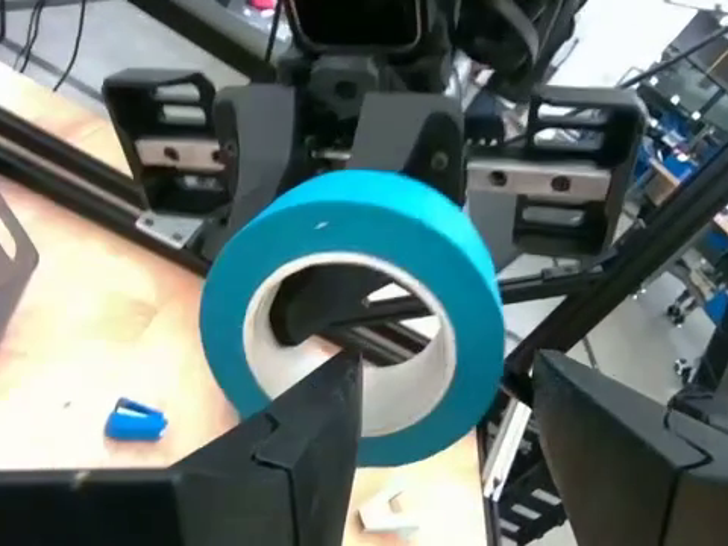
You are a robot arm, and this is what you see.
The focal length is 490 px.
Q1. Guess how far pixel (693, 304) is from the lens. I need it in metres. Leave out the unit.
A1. 3.897

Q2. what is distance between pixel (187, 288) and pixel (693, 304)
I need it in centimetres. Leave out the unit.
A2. 449.0

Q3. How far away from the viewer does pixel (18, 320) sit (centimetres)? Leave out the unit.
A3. 39.4

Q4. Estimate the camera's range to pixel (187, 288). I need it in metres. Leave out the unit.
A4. 0.508

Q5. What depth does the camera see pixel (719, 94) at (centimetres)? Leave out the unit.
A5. 417.5

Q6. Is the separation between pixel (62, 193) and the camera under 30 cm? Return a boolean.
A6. False

